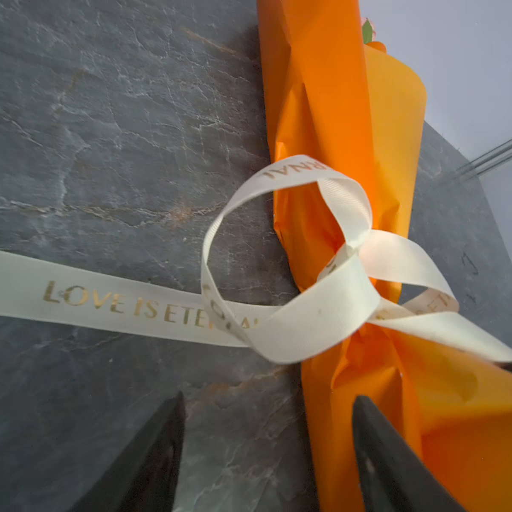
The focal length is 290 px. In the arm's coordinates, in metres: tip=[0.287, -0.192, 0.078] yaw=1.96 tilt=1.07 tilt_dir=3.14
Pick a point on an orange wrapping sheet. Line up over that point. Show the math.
Orange wrapping sheet: pixel (507, 441)
Going straight down, the gripper lands at: (179, 417)
Offset right in the picture ≈ 0.086 m
Offset up in the picture ≈ -0.008 m
Picture right, in the arm's axes = (cos(yaw), sin(yaw)) = (cos(1.96), sin(1.96)) = (-0.379, 0.925)
Picture up, in the arm's axes = (-sin(yaw), cos(yaw)) = (-0.925, -0.379)
Move = offset right × picture right + offset up × picture up = 0.086 × (-0.379, 0.925) + (-0.008) × (-0.925, -0.379) = (-0.025, 0.083) m
Target = tip + move = (0.287, -0.192) + (-0.025, 0.083) = (0.262, -0.109) m
Length of the move = √((-0.025)² + 0.083²) = 0.087 m
Lined up to begin with (within 0.02 m)? 0.087 ≥ 0.02, so no
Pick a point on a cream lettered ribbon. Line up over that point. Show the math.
Cream lettered ribbon: pixel (40, 286)
Going straight down, the gripper lands at: (179, 417)
Offset right in the picture ≈ -0.071 m
Offset up in the picture ≈ 0.049 m
Picture right, in the arm's axes = (cos(yaw), sin(yaw)) = (cos(1.96), sin(1.96)) = (-0.379, 0.925)
Picture up, in the arm's axes = (-sin(yaw), cos(yaw)) = (-0.925, -0.379)
Move = offset right × picture right + offset up × picture up = -0.071 × (-0.379, 0.925) + 0.049 × (-0.925, -0.379) = (-0.018, -0.084) m
Target = tip + move = (0.287, -0.192) + (-0.018, -0.084) = (0.269, -0.276) m
Length of the move = √((-0.018)² + (-0.084)²) = 0.086 m
Lined up to begin with (within 0.02 m)? 0.086 ≥ 0.02, so no
